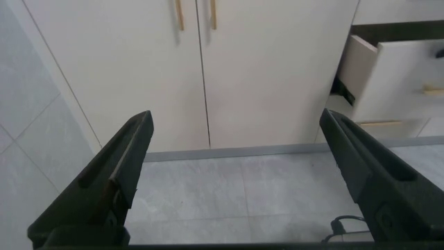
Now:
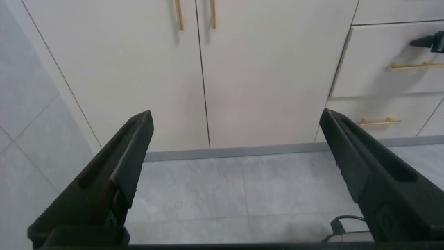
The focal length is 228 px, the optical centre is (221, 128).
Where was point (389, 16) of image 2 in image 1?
[389, 16]
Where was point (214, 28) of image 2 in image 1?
[214, 28]
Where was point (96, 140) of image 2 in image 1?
[96, 140]
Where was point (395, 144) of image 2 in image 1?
[395, 145]
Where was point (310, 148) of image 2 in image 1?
[310, 148]
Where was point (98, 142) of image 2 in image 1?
[99, 142]
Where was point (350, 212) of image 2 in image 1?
[350, 213]
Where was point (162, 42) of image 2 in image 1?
[163, 42]
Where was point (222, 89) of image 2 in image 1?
[222, 90]
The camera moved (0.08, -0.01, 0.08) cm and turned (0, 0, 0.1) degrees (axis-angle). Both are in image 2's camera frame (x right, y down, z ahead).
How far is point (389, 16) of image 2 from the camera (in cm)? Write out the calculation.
Same point in image 1: (389, 16)
Lens distortion: small
With the camera's turn undone = (389, 16) rotated by (0, 0, -0.1) degrees = (389, 16)
Disparity in x = 389 − 389 = 0 px, too small to triangulate
Estimated depth ≈ 61.2 cm
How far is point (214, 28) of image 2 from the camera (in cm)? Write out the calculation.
Same point in image 1: (214, 28)
Lens distortion: small
With the camera's turn undone = (214, 28) rotated by (0, 0, -0.1) degrees = (214, 28)
Disparity in x = 214 − 214 = 0 px, too small to triangulate
Estimated depth ≈ 59.3 cm
